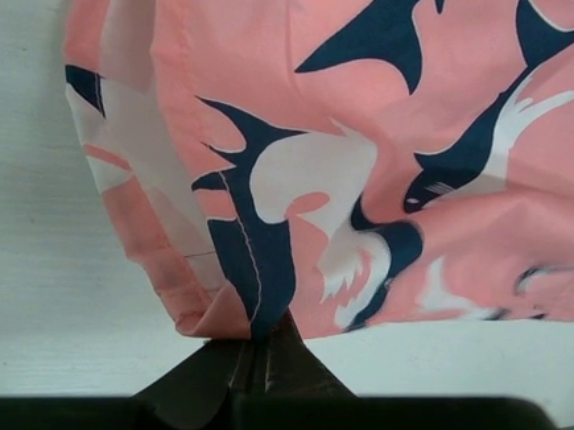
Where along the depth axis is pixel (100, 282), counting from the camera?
21.9 cm

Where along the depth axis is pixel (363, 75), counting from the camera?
21.0 cm

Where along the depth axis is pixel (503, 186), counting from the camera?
26.8 cm

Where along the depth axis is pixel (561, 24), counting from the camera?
23.4 cm

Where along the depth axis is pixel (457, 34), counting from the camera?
21.8 cm

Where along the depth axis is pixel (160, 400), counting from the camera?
7.6 cm

